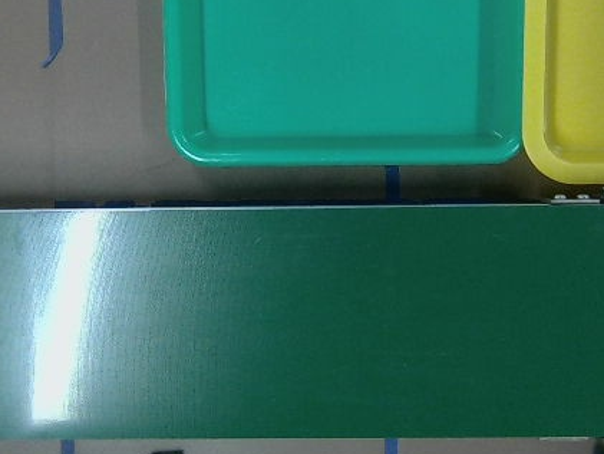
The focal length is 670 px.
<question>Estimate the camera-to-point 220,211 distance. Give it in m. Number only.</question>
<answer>0.426</answer>
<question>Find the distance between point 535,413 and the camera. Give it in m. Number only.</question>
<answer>0.422</answer>
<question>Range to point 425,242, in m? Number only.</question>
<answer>0.419</answer>
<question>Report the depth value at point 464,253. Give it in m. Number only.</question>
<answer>0.418</answer>
